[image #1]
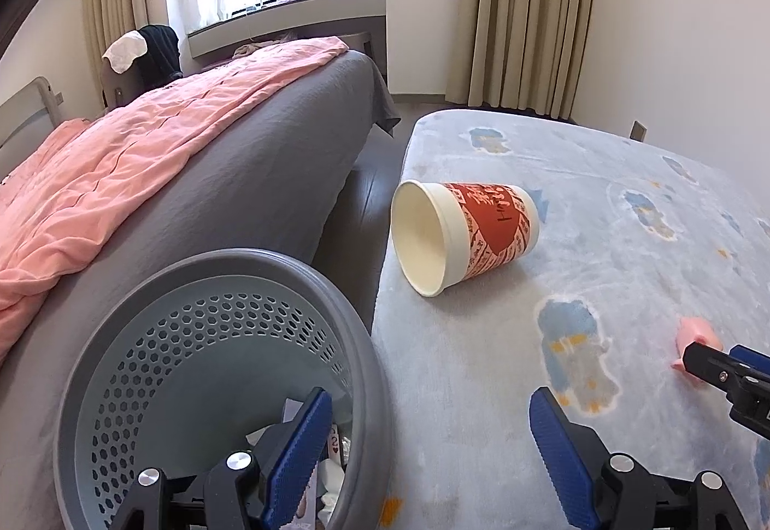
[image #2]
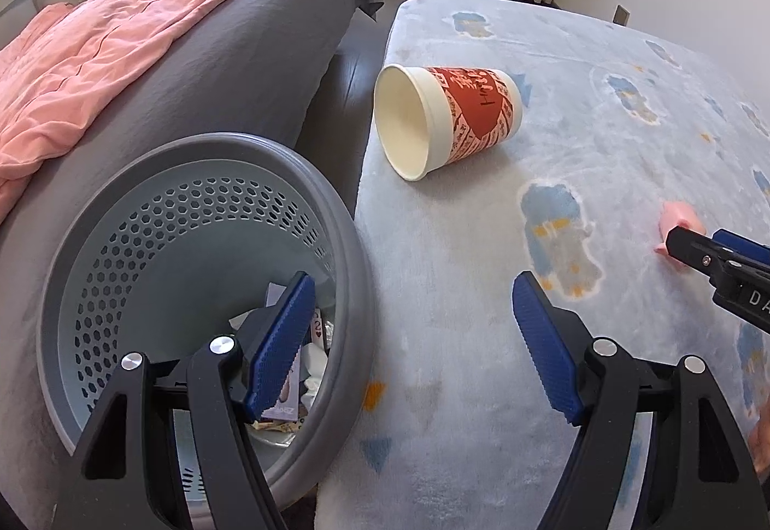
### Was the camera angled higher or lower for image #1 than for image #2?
Higher.

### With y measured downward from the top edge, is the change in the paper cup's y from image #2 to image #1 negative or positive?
Positive.

